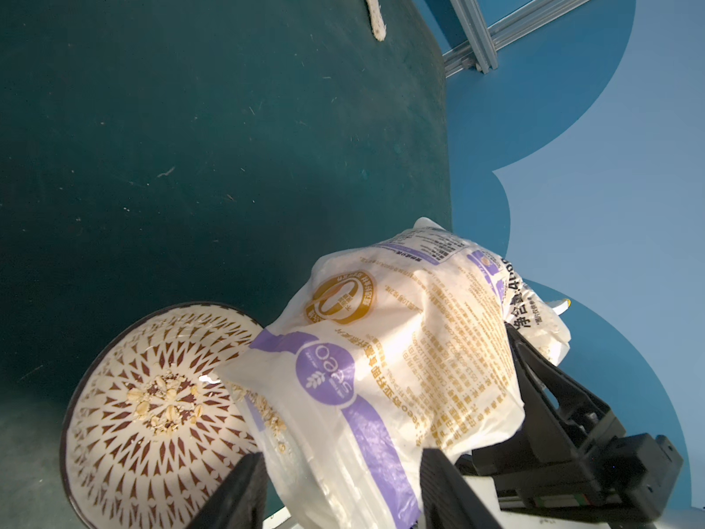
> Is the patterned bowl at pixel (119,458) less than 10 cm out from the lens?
No.
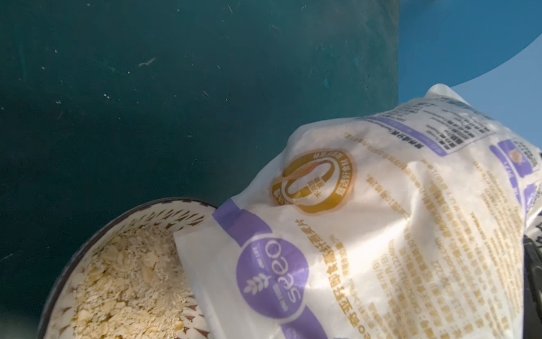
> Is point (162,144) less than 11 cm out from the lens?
No.
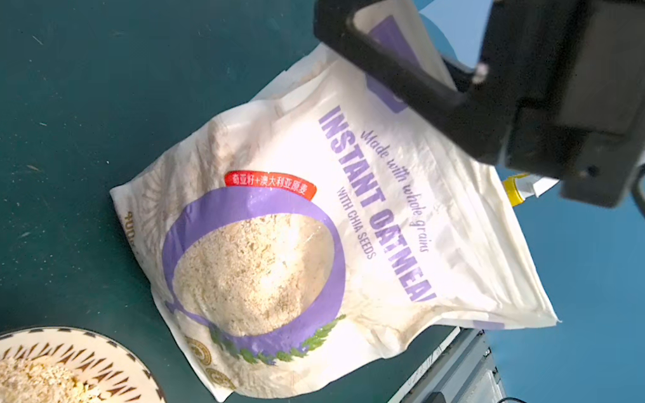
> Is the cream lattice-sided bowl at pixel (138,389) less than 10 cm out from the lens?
No.
